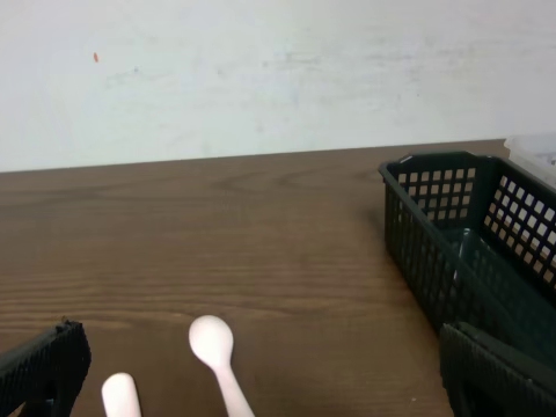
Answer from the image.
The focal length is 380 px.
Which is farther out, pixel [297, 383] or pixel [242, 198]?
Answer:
pixel [242, 198]
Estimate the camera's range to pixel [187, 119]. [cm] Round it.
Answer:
around 59 cm
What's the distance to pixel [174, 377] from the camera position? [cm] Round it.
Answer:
around 27 cm
